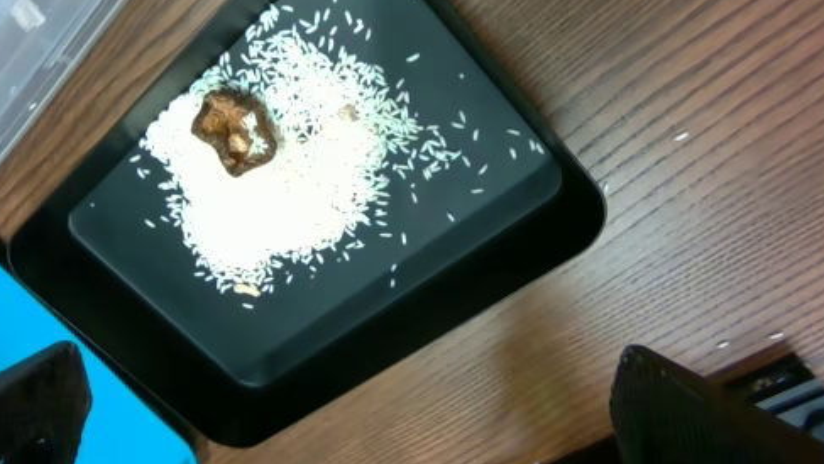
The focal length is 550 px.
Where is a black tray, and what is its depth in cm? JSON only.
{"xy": [244, 370], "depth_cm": 36.1}
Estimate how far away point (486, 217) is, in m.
0.29
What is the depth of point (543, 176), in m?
0.28
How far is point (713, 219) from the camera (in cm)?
27.8
